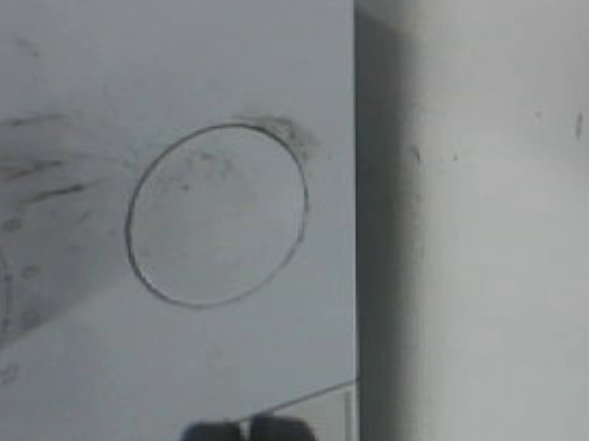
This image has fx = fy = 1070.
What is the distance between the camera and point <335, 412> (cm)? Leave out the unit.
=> 22
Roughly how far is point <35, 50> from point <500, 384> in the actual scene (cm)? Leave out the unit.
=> 10
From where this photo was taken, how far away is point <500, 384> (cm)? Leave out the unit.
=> 20
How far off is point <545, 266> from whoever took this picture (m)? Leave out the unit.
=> 0.18
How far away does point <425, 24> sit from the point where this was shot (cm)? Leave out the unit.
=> 20
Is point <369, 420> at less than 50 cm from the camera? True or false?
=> True
